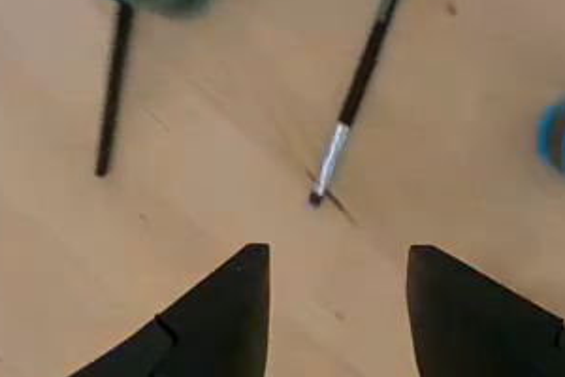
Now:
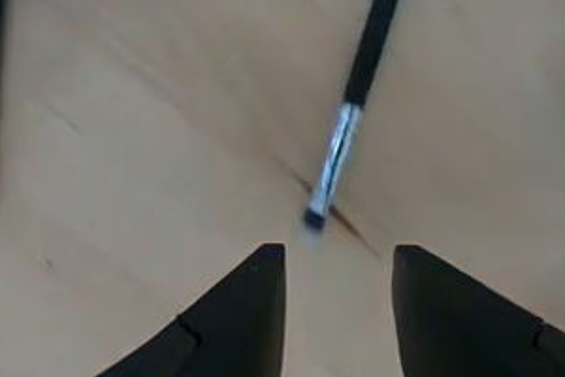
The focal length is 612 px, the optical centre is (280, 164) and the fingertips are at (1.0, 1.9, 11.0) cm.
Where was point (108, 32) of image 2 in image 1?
[191, 70]
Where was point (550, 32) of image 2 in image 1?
[483, 82]
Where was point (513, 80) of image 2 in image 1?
[456, 113]
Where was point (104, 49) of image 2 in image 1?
[188, 80]
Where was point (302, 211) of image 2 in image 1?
[308, 193]
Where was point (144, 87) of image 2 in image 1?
[211, 105]
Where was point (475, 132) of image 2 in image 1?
[428, 148]
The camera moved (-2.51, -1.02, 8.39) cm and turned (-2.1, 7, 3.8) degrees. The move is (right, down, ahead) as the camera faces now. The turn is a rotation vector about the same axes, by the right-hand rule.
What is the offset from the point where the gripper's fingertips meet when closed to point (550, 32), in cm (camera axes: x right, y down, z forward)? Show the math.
In image 1: (483, 82)
Lens distortion: small
With the camera's turn undone = (483, 82) rotated by (2.1, -7, -3.8) degrees = (397, 51)
Parallax in x = 397 - 550 = -153 px
Pixels from centre = 397 - 280 = 117 px
Depth = (focal length · move right - pixels from centre · move ahead) / parallax = (612 · (-2.51) - 117 · 8.39) / (-153) = (-1536.12 - 981.63) / (-153) = -2517.75 / (-153) = 16.5 cm
Right of the camera = (x - centre x) · depth / focal length = (550 - 280) · 16.5 / 612 = 7.3 cm
Down from the camera = (y - centre y) · depth / focal length = (32 - 164) · 16.5 / 612 = -3.6 cm
Offset = (right, down, depth) - fingertips = (7.3, -3.6, 16.5) - (1.0, 1.9, 11.0) = (6.3, -5.5, 5.5) cm
If I closed now, would that point be between the fingertips? no
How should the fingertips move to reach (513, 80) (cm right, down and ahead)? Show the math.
In image 1: (456, 113)
Lens distortion: small
With the camera's turn undone = (456, 113) rotated by (2.1, -7, -3.8) degrees = (374, 83)
Parallax in x = 374 - 513 = -139 px
Pixels from centre = 374 - 280 = 94 px
Depth = (focal length · move right - pixels from centre · move ahead) / parallax = (612 · (-2.51) - 94 · 8.39) / (-139) = (-1536.12 - 788.66) / (-139) = -2324.78 / (-139) = 16.7 cm
Right of the camera = (x - centre x) · depth / focal length = (513 - 280) · 16.7 / 612 = 6.4 cm
Down from the camera = (y - centre y) · depth / focal length = (80 - 164) · 16.7 / 612 = -2.3 cm
Offset = (right, down, depth) - fingertips = (6.4, -2.3, 16.7) - (1.0, 1.9, 11.0) = (5.4, -4.2, 5.7) cm
If I closed now, would that point be between the fingertips? no
